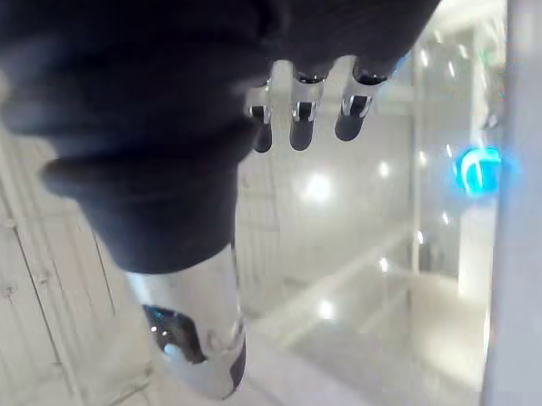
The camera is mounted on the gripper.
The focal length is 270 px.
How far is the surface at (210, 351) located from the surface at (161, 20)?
approx 78 millimeters

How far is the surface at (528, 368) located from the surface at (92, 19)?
approx 465 millimeters

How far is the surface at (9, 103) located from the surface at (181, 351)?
approx 72 millimeters

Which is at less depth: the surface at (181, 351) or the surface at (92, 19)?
The surface at (92, 19) is closer.

